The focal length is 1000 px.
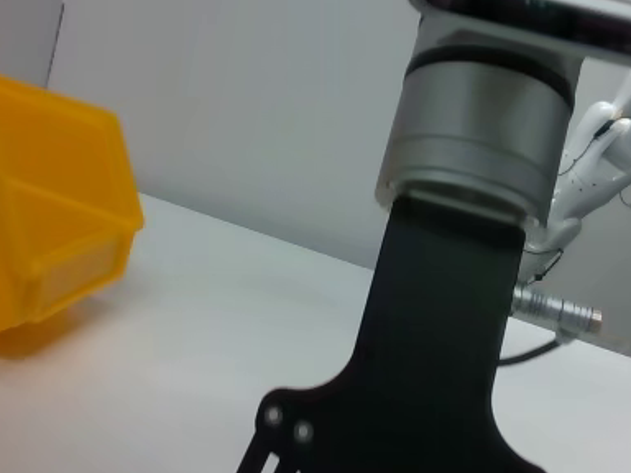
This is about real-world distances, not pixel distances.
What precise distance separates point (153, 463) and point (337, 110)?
18.89 inches

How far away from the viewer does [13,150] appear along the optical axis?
1.990ft

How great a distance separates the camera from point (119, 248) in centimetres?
58.9

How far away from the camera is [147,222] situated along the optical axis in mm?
817

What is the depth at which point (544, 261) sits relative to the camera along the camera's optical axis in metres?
2.041

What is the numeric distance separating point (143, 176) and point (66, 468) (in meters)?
0.515

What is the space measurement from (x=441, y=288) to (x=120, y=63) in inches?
27.10

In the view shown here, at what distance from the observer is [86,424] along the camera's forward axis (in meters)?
0.482

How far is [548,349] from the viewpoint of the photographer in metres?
0.792

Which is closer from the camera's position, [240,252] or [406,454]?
[406,454]

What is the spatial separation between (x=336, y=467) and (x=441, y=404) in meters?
0.035

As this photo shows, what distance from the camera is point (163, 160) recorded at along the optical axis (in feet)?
3.026

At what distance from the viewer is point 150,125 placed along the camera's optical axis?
91.8 centimetres

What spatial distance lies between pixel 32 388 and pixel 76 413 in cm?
2.9

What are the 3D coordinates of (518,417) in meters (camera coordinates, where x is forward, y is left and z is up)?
(0.647, -0.126, -0.113)

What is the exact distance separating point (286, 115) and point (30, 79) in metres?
0.236

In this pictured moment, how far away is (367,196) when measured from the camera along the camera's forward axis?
0.893 metres

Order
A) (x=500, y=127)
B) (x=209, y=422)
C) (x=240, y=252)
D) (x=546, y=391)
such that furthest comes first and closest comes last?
1. (x=240, y=252)
2. (x=546, y=391)
3. (x=209, y=422)
4. (x=500, y=127)

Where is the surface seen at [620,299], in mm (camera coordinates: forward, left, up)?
(2494, -731, -150)

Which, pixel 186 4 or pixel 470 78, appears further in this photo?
pixel 186 4

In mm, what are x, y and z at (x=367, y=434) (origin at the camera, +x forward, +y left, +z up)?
(284, -14, -55)

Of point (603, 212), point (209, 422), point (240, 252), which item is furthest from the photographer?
point (603, 212)

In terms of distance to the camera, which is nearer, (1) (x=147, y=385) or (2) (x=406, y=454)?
(2) (x=406, y=454)
